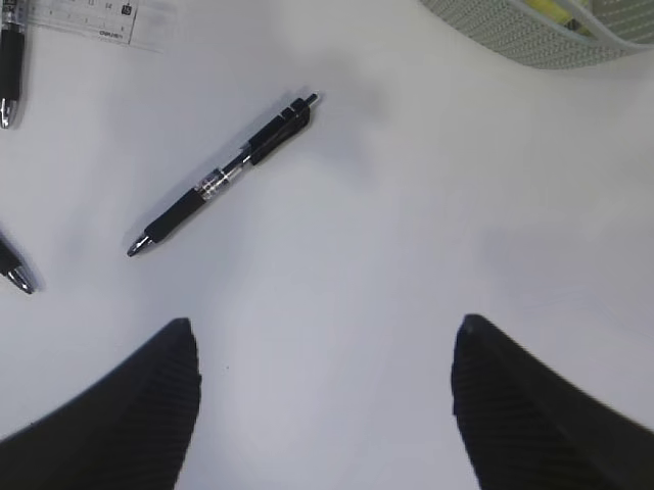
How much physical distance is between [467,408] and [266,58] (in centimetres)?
25.7

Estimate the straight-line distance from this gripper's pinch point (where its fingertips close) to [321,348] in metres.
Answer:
0.205

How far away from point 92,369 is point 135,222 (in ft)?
0.295

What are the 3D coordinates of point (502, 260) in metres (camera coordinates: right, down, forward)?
(0.116, 0.024, 0.338)

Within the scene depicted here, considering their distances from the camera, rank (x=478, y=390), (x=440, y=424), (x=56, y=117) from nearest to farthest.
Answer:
(x=478, y=390), (x=56, y=117), (x=440, y=424)

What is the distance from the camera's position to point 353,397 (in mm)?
323

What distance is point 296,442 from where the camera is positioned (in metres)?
0.317

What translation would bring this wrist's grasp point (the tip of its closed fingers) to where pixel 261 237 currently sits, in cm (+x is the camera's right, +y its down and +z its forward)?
(-4.1, -1.8, 19.1)

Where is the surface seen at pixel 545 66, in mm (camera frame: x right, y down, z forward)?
(137, -100, 319)

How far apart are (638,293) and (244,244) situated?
27.4 cm

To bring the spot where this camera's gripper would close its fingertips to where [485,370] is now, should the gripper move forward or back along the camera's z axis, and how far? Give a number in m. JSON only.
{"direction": "back", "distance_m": 0.023}

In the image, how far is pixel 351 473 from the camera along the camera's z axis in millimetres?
323

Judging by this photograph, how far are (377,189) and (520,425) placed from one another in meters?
0.246

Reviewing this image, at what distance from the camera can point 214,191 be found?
30.0 centimetres

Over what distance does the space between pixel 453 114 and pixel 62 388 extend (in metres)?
0.293

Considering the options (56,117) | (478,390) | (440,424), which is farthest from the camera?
(440,424)

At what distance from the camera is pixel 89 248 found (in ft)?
0.972

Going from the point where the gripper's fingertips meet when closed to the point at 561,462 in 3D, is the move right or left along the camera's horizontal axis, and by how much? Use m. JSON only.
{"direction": "right", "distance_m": 0.034}

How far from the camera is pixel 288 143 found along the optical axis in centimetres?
31.4

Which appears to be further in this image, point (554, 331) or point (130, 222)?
point (554, 331)

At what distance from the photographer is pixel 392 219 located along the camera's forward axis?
1.068 ft

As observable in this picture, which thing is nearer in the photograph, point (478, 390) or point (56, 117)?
point (478, 390)

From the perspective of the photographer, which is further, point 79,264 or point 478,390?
point 79,264

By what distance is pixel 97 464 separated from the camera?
0.069m

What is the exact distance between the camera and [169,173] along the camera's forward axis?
11.93 inches

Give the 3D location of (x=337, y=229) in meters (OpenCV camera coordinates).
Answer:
(0.006, 0.002, 0.320)

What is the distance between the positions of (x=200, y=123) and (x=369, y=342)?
0.174 m
